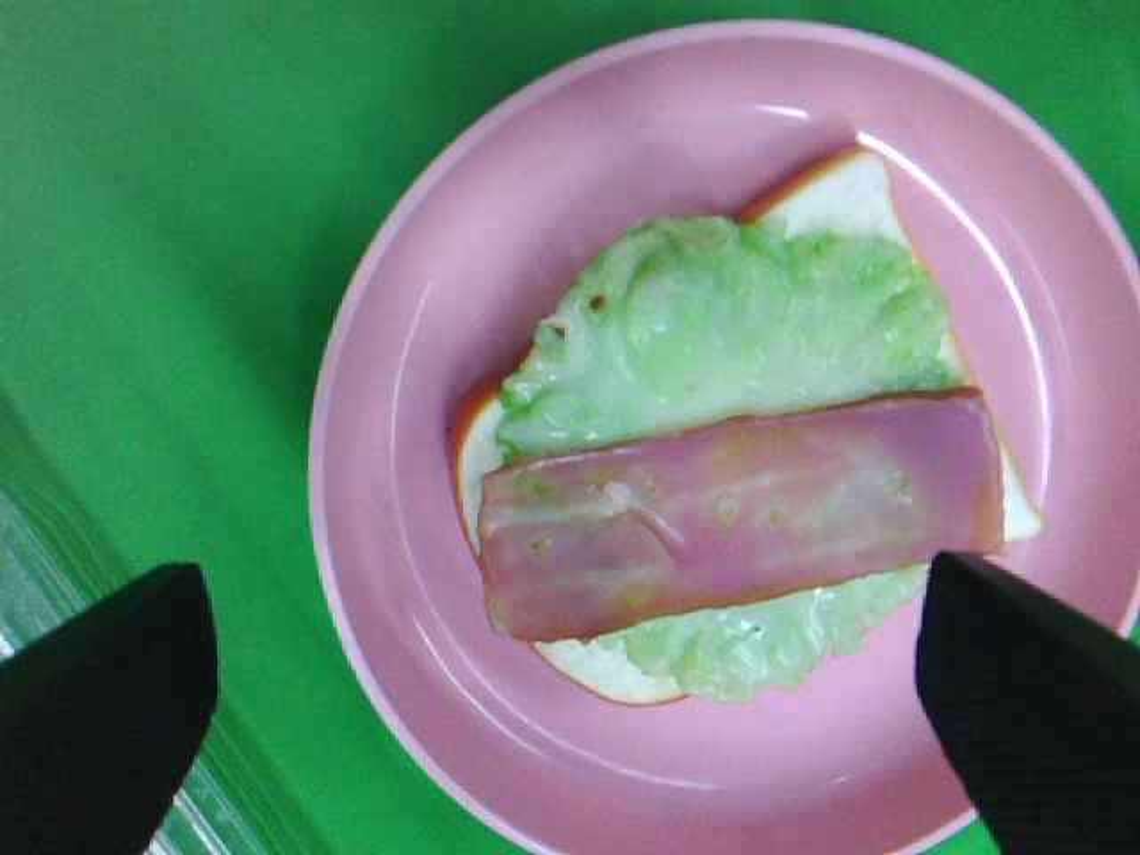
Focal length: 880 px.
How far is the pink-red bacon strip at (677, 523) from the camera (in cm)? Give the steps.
Real size ~ 12.6 cm
Opposite edges: (483, 563), (998, 459)
Size in the image = sqrt((998 - 483)**2 + (563 - 459)**2) = 525 px
Depth = focal length * real size / size in the image = 880 * 12.6 / 525 = 21.1 cm
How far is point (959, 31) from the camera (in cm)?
22.9
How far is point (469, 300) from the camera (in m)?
0.217
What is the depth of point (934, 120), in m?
0.209
